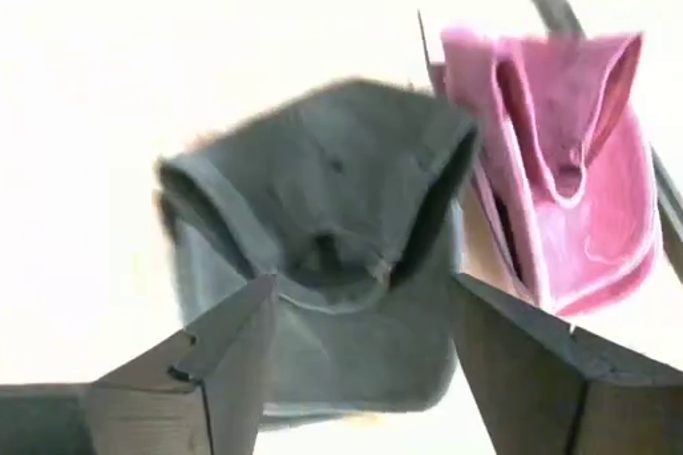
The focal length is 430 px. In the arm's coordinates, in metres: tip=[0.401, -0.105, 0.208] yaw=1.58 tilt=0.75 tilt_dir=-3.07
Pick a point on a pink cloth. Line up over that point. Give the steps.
Pink cloth: at (565, 168)
Where the gripper would land: (357, 351)
Offset right in the picture ≈ 0.141 m
Offset up in the picture ≈ 0.116 m
Picture right, in the arm's axes = (cos(yaw), sin(yaw)) = (cos(1.58), sin(1.58)) = (-0.009, 1.000)
Picture up, in the arm's axes = (-sin(yaw), cos(yaw)) = (-1.000, -0.009)
Move = offset right × picture right + offset up × picture up = 0.141 × (-0.009, 1.000) + 0.116 × (-1.000, -0.009) = (-0.117, 0.140) m
Goal = tip + move = (0.401, -0.105) + (-0.117, 0.140) = (0.284, 0.035) m
Length of the move = √((-0.117)² + 0.140²) = 0.182 m
Already lined up (within 0.02 m)? 0.182 ≥ 0.02, so no
